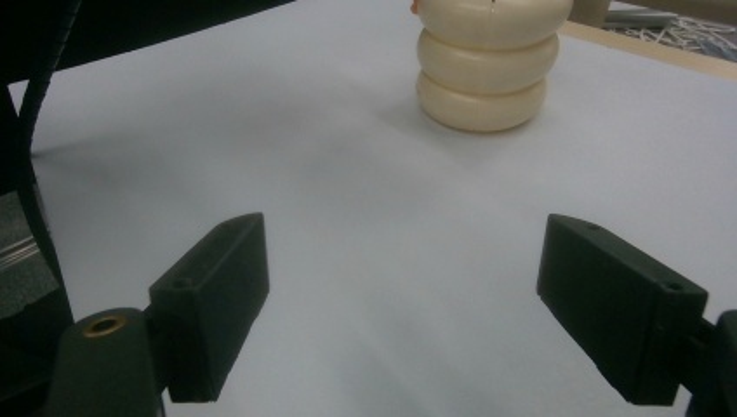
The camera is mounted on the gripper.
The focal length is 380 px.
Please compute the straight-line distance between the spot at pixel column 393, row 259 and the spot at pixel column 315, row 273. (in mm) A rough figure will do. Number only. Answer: 45
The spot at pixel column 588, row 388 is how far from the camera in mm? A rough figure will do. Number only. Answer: 162
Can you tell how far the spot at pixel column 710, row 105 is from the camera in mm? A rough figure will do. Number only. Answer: 304
